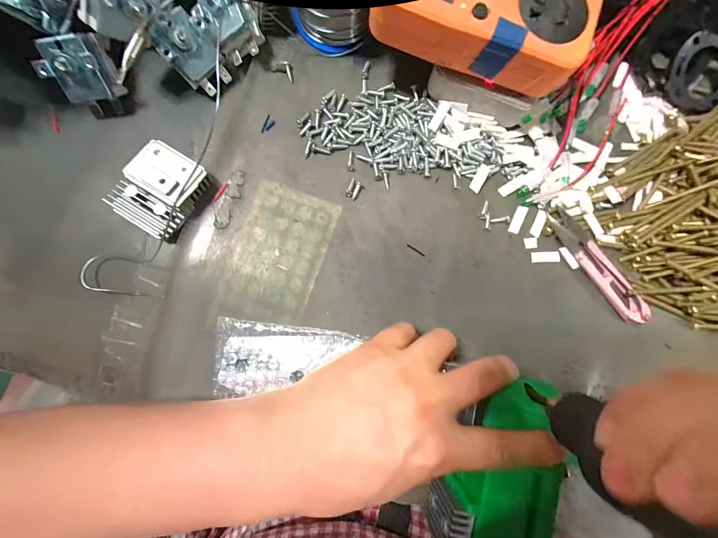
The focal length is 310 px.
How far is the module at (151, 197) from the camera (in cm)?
21.2
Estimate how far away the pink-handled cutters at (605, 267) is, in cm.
23.1
